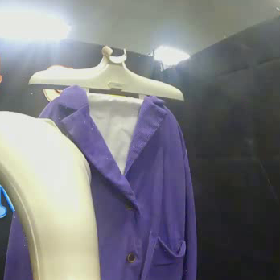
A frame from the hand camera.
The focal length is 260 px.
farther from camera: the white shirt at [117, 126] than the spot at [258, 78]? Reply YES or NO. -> NO.
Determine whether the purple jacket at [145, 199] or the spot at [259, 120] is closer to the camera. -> purple jacket at [145, 199]
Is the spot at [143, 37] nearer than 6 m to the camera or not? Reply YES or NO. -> YES.
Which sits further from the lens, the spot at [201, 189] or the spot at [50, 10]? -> spot at [50, 10]
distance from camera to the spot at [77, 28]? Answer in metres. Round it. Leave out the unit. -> 2.90
